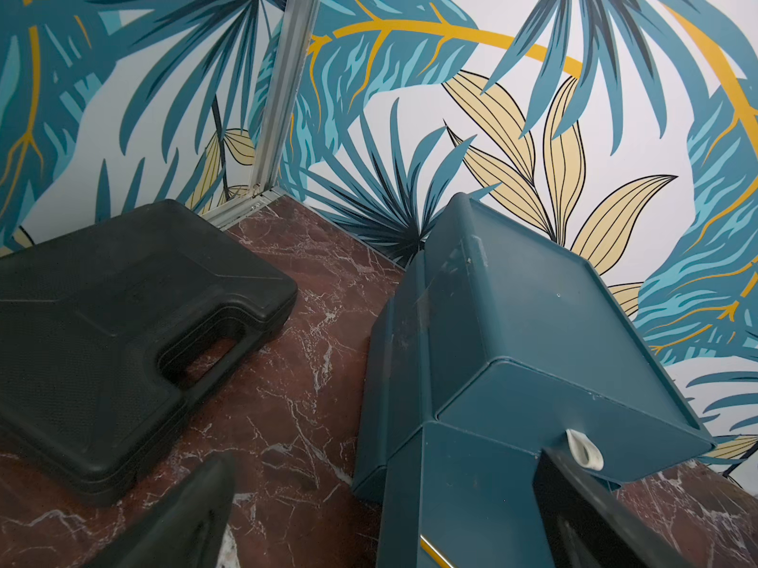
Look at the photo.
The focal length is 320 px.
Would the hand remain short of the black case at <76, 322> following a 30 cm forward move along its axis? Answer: No
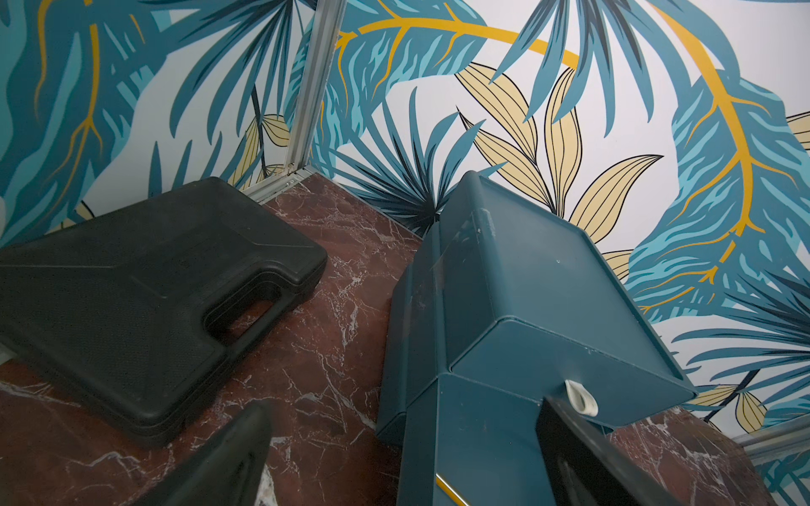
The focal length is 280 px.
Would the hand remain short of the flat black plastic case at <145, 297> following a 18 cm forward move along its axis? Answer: No
